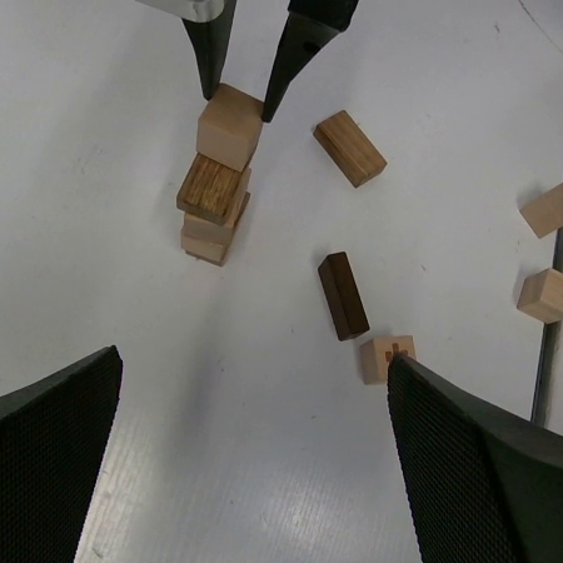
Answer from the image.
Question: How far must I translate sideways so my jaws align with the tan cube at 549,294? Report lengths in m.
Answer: right: 0.217 meters

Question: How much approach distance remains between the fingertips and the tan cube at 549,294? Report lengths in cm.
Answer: 16.4 centimeters

